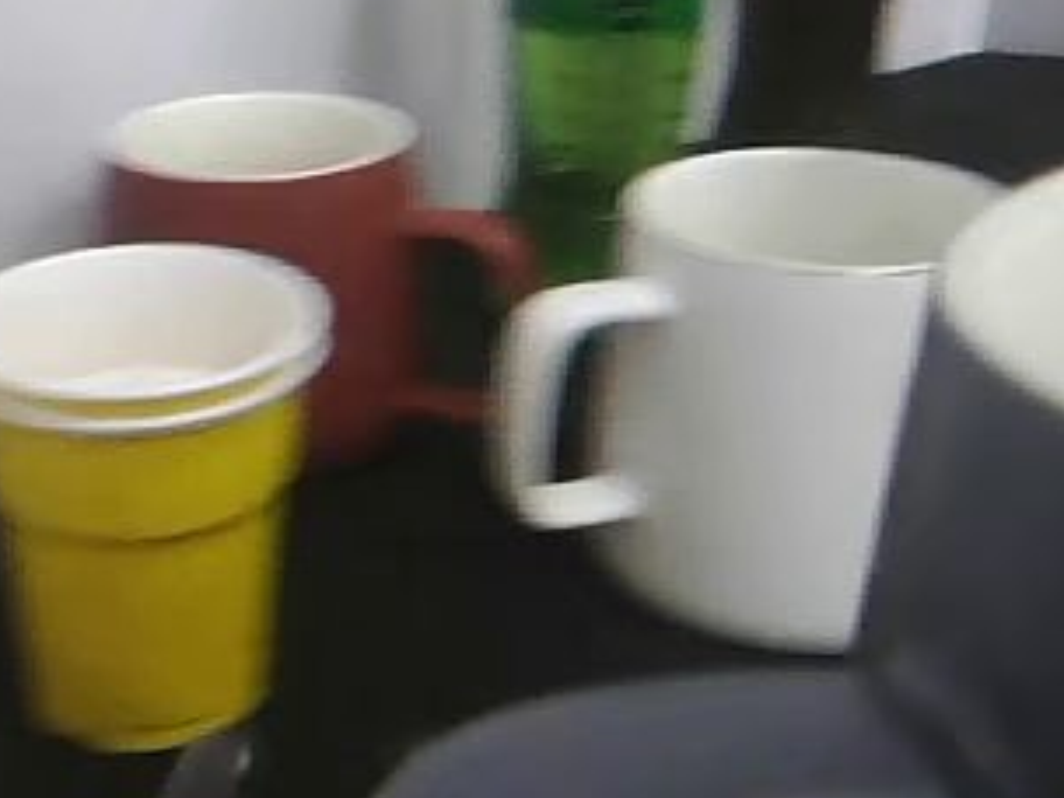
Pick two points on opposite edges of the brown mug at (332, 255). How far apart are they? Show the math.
Physical span: about 11.6 cm
Endpoints: (190, 98), (481, 419)
Apparent span = sqrt((481 - 190)^2 + (419 - 98)^2) = 433 px
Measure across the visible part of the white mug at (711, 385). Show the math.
Physical span: about 11.0 cm
Endpoints: (644, 595), (786, 152)
Apparent span = sqrt((786 - 644)^2 + (595 - 152)^2) = 465 px
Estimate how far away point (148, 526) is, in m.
0.310
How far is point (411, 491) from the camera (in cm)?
42.5
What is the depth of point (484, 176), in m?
0.622
